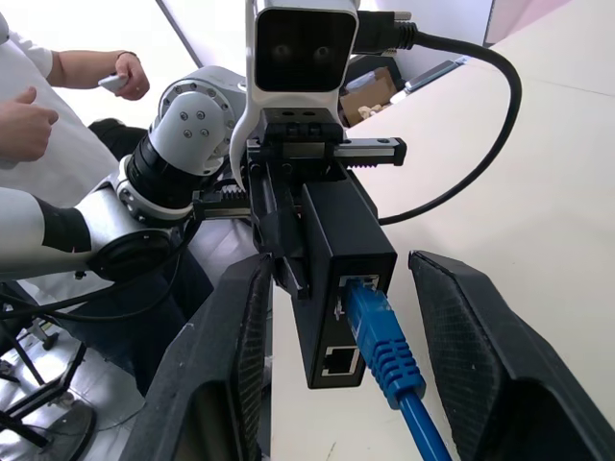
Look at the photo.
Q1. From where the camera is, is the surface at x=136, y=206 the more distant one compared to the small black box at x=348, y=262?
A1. Yes

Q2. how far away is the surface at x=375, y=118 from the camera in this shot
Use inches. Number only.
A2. 24.2

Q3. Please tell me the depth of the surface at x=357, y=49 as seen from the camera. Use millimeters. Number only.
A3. 151

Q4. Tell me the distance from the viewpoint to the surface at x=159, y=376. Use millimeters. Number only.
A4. 60

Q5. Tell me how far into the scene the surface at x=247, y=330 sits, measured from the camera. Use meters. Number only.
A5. 0.066

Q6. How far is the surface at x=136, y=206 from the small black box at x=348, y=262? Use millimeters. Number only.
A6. 217

